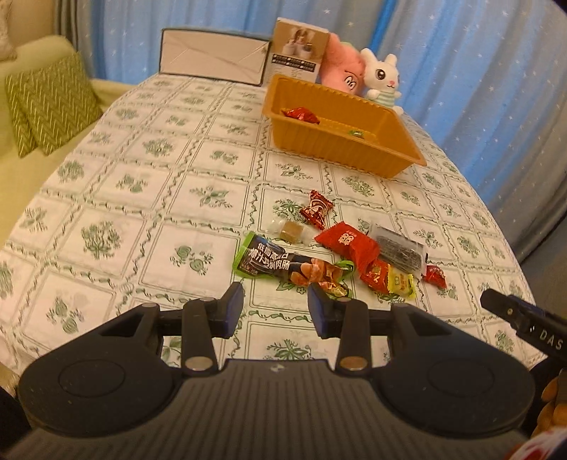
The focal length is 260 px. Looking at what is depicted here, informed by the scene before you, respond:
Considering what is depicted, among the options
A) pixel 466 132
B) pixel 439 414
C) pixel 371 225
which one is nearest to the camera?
pixel 439 414

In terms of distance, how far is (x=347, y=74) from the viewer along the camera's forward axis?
1.964ft

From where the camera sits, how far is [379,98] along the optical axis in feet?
1.977

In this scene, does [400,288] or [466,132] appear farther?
[466,132]

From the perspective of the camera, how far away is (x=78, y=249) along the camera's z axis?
0.211 m

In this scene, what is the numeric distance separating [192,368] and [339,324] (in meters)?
0.056

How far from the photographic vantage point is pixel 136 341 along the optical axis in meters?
0.063

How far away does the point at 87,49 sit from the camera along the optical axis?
858 mm

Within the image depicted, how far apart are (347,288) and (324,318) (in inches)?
6.21

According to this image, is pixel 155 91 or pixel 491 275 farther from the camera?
pixel 155 91

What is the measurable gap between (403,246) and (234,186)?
218 mm

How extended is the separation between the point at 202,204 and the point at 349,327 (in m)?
0.245

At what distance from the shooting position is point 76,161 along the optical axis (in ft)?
0.945

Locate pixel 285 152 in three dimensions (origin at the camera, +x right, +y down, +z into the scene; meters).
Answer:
(0.013, -0.112, 0.405)

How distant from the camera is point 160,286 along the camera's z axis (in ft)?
0.702

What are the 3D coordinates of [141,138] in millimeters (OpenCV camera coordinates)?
(-207, -132, 355)

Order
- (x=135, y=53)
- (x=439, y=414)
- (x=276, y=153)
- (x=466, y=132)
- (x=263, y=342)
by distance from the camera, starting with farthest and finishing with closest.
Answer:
(x=135, y=53), (x=466, y=132), (x=276, y=153), (x=263, y=342), (x=439, y=414)

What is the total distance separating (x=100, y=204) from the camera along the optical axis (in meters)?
0.254

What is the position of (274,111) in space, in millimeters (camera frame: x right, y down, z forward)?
(-3, -184, 407)

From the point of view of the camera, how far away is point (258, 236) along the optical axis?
0.252 metres

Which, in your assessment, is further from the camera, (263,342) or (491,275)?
(491,275)

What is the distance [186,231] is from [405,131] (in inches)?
16.93

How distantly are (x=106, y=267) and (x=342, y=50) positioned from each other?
0.695 meters
